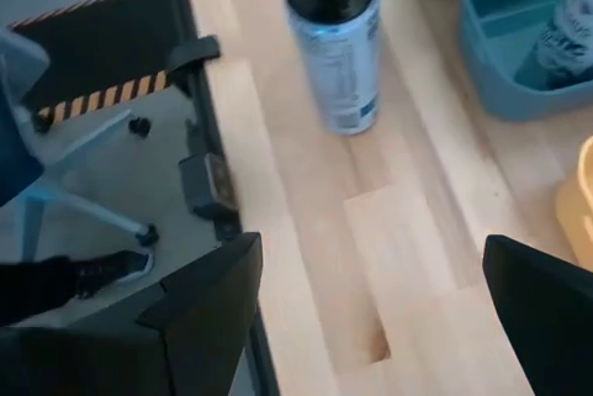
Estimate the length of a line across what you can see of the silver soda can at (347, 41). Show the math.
True size: about 4.9 cm
Edges: (299, 48), (377, 37)
Size in the image = sqrt((377 - 299)^2 + (48 - 37)^2) = 79 px
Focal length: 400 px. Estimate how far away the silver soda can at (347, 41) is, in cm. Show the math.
Depth = focal length * true size / size in the image = 400 * 4.9 / 79 = 24.8 cm
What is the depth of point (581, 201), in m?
0.267
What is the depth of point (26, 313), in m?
0.986
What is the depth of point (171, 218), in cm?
127.2
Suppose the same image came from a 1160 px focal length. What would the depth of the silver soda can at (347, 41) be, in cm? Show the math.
Depth = focal length * true size / size in the image = 1160 * 4.9 / 79 = 71.9 cm
